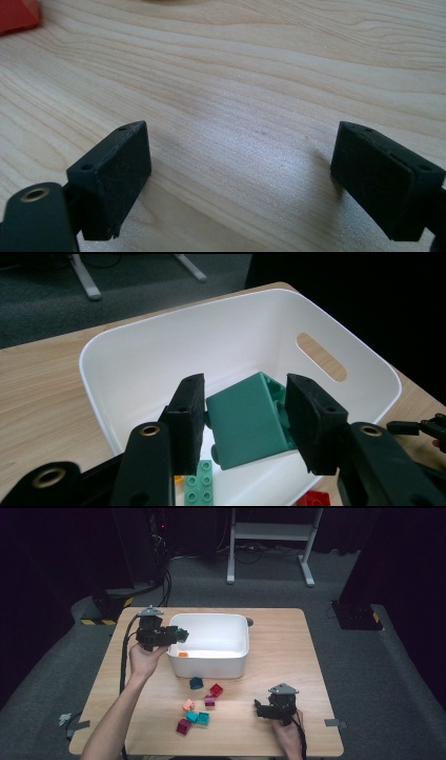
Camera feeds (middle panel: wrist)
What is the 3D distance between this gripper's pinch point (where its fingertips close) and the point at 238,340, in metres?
0.208

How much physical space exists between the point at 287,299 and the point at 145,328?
181 mm

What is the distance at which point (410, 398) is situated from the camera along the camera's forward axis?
16.95 inches

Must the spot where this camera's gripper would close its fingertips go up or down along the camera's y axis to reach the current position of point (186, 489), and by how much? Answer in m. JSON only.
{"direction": "down", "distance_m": 0.109}

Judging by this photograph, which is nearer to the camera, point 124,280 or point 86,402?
point 86,402

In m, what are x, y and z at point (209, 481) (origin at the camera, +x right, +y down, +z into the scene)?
(-0.015, 0.110, 0.247)

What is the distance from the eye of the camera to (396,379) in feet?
0.724

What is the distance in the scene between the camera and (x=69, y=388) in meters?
0.307

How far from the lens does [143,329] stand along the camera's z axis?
0.205 metres

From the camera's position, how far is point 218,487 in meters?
0.264

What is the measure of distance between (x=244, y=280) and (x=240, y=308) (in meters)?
1.779

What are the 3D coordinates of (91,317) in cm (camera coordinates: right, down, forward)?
(-75.2, -35.9, 128.9)

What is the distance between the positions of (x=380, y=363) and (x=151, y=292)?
1565 millimetres

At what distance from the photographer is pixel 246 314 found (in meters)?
0.282

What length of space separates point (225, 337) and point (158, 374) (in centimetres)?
9.5

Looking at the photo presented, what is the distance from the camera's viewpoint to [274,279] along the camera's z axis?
123.6cm

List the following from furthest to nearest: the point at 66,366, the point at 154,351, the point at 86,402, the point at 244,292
the point at 244,292 > the point at 66,366 > the point at 86,402 > the point at 154,351

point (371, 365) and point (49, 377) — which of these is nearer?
point (371, 365)

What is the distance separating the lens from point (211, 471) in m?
0.257

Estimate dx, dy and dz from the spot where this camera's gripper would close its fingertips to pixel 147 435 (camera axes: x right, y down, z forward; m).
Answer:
(-0.032, 0.008, -0.047)

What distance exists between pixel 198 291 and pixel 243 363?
56.95 inches

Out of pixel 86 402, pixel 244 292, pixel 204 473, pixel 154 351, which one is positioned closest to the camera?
pixel 154 351

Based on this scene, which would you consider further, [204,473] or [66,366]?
[66,366]

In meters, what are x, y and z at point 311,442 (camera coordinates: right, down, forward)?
(0.030, 0.021, 0.078)

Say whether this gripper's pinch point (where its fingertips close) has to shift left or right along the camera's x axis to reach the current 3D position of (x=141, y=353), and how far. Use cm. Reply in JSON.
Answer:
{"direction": "left", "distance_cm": 8.9}

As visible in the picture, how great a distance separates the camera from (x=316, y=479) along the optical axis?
0.483 feet

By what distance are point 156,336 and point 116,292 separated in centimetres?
149.2
